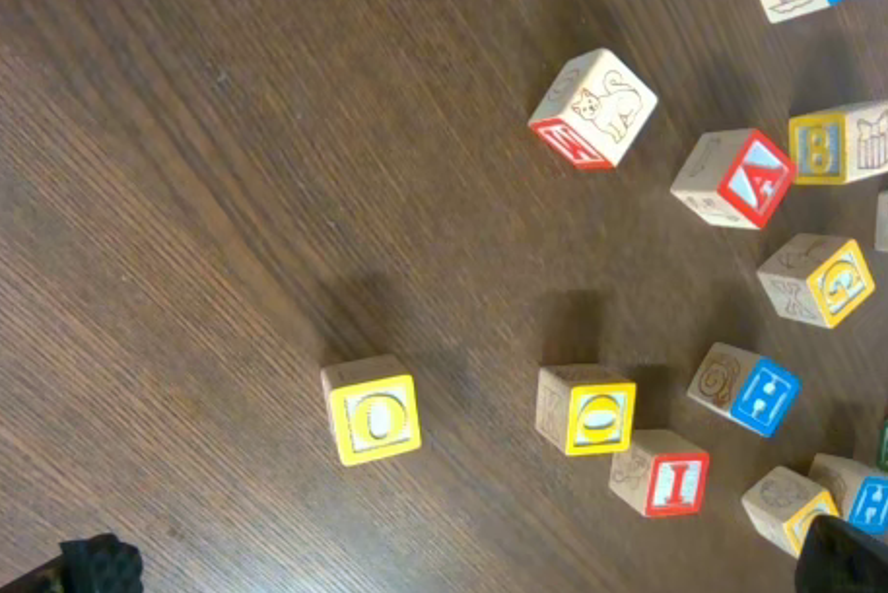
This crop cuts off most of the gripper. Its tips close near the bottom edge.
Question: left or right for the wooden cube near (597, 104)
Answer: right

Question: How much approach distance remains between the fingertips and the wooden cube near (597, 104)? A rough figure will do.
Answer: 17 centimeters

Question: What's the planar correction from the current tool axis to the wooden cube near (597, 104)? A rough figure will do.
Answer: right by 5 centimeters, up by 5 centimeters

